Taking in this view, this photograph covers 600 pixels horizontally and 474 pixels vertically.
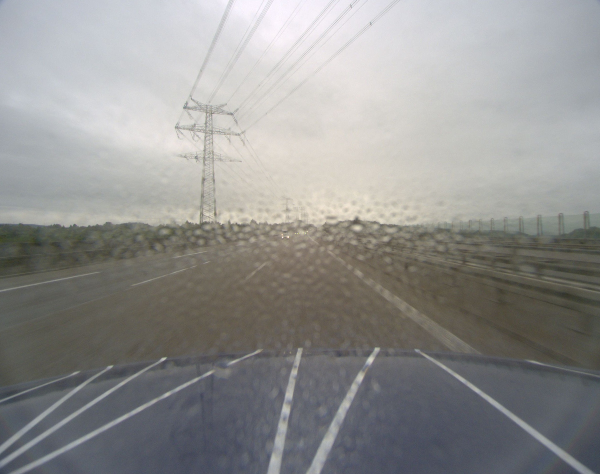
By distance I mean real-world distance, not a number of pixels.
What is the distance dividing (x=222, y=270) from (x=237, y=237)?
39484 millimetres

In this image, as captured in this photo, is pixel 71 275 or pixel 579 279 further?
pixel 71 275

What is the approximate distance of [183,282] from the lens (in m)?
8.46

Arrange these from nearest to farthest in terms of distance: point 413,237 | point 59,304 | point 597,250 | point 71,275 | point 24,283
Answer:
point 59,304 < point 24,283 < point 71,275 < point 597,250 < point 413,237

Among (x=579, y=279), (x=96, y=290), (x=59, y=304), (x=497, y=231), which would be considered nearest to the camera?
(x=579, y=279)

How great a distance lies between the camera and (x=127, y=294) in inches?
271

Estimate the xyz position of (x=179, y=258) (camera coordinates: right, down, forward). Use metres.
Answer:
(-8.93, 1.58, 16.96)

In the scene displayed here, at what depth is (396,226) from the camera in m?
62.3

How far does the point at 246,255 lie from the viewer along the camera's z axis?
17482mm

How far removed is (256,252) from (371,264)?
1146cm

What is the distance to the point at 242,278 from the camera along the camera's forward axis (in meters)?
8.77

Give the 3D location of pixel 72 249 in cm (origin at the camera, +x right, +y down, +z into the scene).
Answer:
(-1517, 84, 1522)

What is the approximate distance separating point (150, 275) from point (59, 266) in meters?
7.91

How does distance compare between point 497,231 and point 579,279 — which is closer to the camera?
point 579,279

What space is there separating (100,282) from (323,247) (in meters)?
18.3

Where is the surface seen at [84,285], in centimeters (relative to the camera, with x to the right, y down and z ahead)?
(-790, 176, 841)

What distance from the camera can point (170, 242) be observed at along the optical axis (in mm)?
26440

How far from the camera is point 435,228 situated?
44066mm

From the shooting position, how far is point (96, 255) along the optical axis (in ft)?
52.9

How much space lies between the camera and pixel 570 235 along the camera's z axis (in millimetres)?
21419

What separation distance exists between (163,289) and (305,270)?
5422 mm

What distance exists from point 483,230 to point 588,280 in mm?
33920

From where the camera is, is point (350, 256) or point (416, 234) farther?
point (416, 234)
